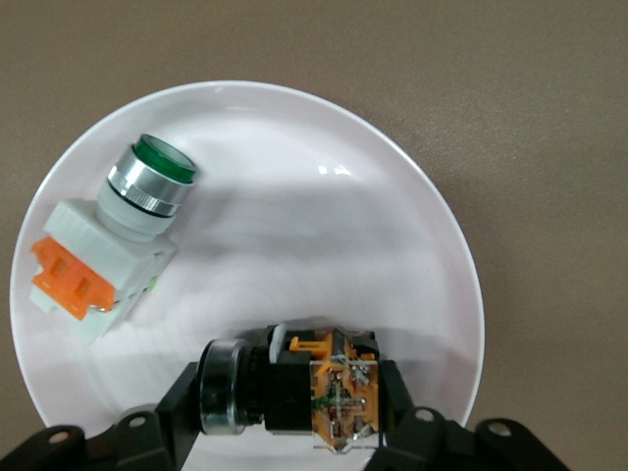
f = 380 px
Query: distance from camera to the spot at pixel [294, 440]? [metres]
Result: 0.164
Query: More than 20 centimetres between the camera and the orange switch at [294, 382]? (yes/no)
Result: no
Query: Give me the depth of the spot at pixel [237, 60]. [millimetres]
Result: 148
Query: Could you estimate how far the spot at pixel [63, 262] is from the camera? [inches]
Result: 5.3
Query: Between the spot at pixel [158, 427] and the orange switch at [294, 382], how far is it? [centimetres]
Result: 4.5
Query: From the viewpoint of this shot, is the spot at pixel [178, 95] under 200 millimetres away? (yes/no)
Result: yes
